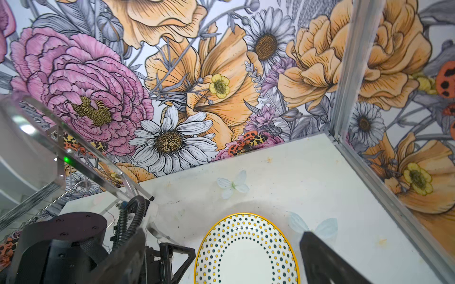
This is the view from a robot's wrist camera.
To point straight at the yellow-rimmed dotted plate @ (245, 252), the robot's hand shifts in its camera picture down.
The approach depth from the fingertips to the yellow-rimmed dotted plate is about 17.5 cm.
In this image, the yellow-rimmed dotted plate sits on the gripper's right.
